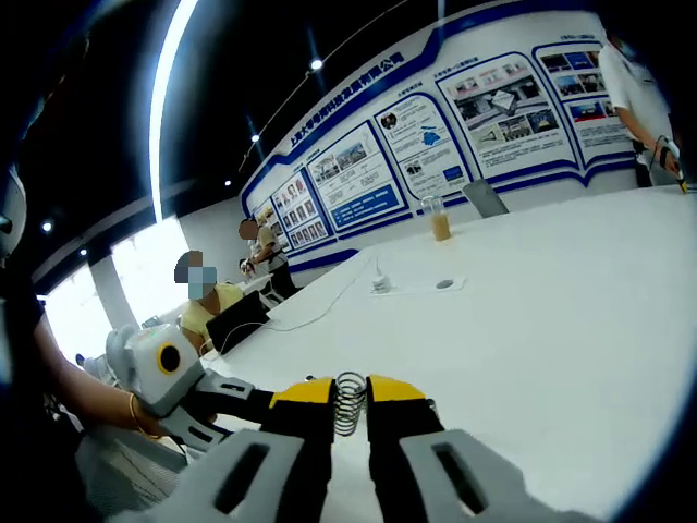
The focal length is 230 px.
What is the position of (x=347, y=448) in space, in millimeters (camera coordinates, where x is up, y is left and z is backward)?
(-196, 5, -196)

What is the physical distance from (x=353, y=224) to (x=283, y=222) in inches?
60.92

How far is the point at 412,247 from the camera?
912 mm

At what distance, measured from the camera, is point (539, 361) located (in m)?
0.180

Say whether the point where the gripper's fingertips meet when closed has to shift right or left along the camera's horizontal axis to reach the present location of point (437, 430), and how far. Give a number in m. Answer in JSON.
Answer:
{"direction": "right", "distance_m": 0.024}

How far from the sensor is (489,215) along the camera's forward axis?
960 millimetres

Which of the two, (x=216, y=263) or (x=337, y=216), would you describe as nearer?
(x=337, y=216)

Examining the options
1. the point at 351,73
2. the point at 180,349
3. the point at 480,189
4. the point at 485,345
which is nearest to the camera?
the point at 180,349

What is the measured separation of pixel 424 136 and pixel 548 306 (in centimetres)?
208.9

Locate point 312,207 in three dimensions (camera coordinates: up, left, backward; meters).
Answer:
(0.907, 0.595, -3.240)

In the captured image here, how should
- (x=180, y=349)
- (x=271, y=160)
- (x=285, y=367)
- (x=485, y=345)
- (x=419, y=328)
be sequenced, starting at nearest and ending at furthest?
(x=180, y=349), (x=485, y=345), (x=419, y=328), (x=285, y=367), (x=271, y=160)

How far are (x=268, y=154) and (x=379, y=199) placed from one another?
2185 mm

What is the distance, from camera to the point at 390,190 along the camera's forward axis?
235.4cm

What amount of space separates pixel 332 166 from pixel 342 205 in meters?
0.527

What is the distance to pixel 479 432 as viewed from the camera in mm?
150

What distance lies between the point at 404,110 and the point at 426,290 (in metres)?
2.078

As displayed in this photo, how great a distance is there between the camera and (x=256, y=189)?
3.953m

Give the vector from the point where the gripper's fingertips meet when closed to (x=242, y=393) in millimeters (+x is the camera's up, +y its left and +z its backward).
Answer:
(-50, 103, -41)

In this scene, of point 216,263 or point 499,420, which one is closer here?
point 499,420

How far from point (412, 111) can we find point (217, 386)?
2.370 m

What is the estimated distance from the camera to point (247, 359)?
20.61 inches

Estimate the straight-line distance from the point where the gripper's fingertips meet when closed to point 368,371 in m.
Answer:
0.217

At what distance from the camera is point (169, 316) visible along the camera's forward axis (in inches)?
130.14

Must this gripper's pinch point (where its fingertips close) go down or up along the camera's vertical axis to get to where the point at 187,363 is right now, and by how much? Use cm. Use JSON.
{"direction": "down", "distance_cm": 2.1}

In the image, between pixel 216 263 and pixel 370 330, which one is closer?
pixel 370 330

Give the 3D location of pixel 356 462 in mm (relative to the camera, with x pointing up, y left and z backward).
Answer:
(-197, -4, -173)

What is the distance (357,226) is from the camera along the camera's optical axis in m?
2.876
